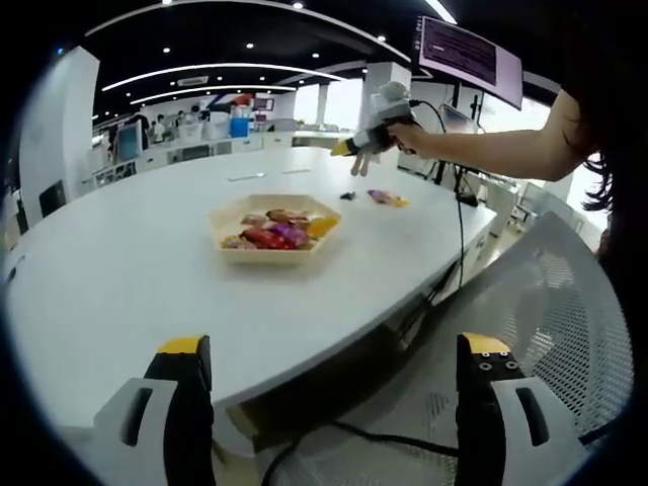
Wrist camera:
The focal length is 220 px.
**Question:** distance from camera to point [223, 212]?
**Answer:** around 326 mm

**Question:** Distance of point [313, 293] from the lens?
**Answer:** around 237 mm

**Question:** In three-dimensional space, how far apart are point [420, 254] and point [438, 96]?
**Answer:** around 5560 mm

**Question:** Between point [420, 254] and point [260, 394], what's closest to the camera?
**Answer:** point [260, 394]

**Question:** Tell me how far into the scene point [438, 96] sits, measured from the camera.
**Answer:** around 3777 mm

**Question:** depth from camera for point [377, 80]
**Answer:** around 3505 mm

